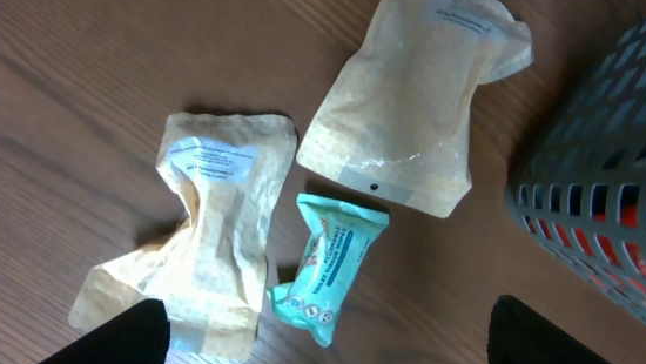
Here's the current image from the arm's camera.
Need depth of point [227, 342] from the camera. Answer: About 33.9 centimetres.
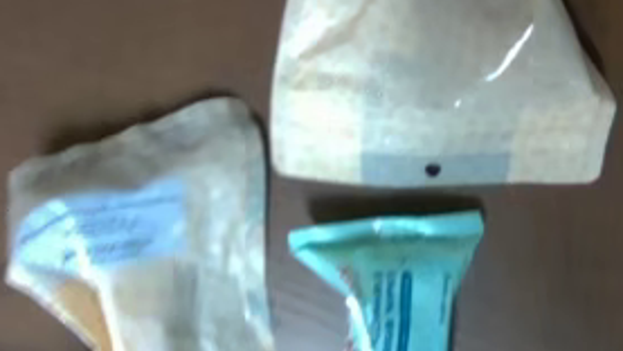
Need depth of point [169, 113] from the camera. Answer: About 36.5 centimetres.
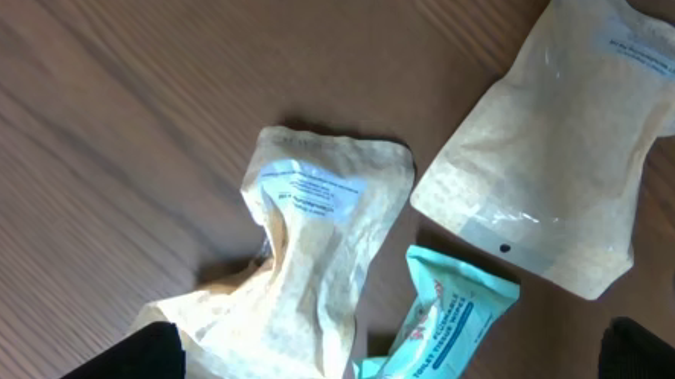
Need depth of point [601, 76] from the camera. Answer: About 32.0 centimetres.
